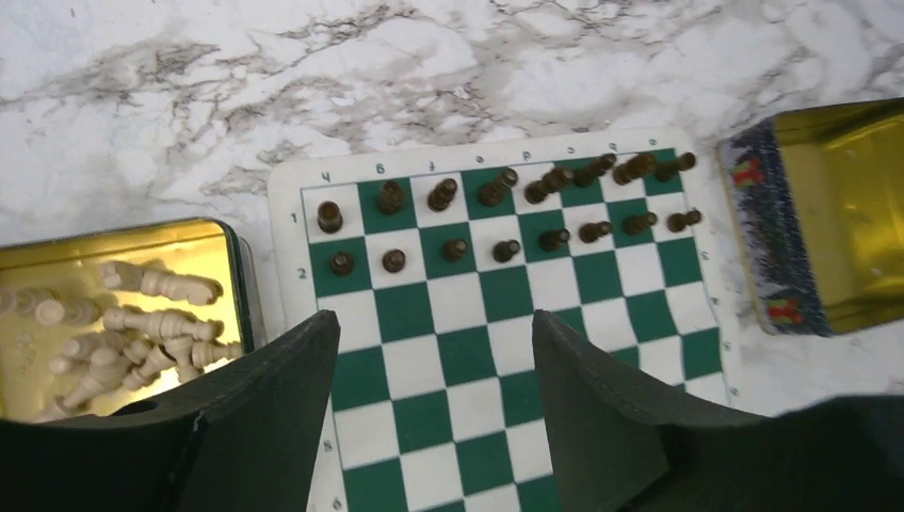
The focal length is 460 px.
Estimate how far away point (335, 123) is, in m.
0.322
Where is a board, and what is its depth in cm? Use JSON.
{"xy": [434, 431], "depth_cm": 30.8}
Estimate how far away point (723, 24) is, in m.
0.412
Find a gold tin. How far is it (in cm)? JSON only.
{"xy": [193, 245], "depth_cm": 28.8}
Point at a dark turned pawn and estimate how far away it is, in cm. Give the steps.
Location: (682, 164)
Edges: (654, 175), (695, 159)
Size in the image = sqrt((695 - 654)^2 + (175 - 159)^2) = 44 px
Actual size ≈ 3.3 cm
Distance = focal length * actual size / size in the image = 460 * 3.3 / 44 = 34.5 cm
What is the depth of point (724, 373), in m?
0.363
